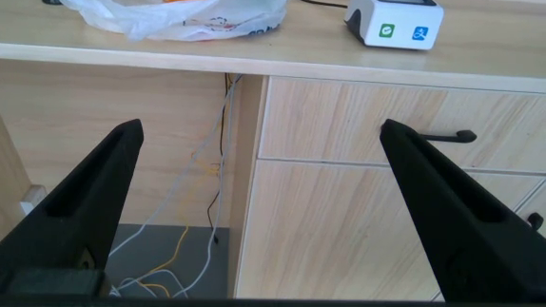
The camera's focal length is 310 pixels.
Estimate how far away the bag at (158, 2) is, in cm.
39.9
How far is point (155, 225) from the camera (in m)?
1.253
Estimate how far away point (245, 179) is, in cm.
53.3
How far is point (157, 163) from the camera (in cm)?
108.2
